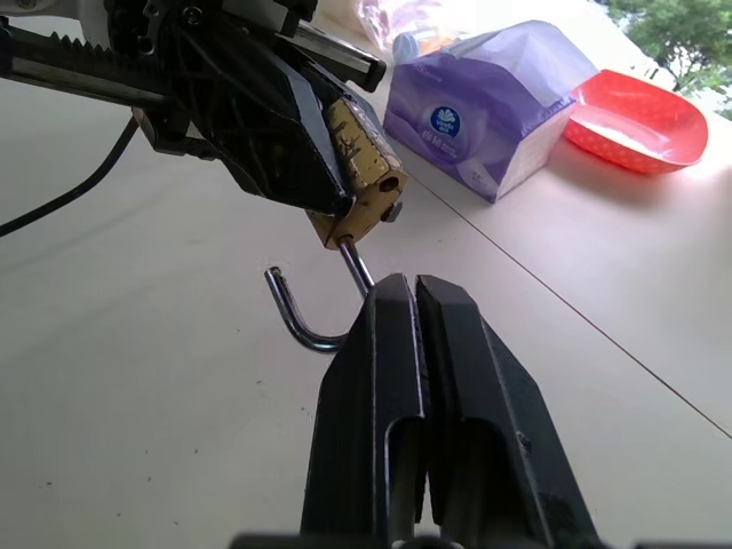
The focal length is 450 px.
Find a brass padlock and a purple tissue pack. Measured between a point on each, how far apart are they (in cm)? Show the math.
Brass padlock: pixel (360, 172), depth ~ 9.7 cm
Purple tissue pack: pixel (492, 108), depth ~ 32.6 cm
Gap across the image ~ 13.7 cm
Depth gap = 32.6 - 9.7 = 22.9 cm
Distance = sqrt(gap across the image**2 + depth gap**2) = sqrt(13.7**2 + 22.9**2) = 26.7 cm
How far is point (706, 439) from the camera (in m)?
0.243
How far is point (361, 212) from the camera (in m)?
0.102
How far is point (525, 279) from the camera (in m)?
0.311
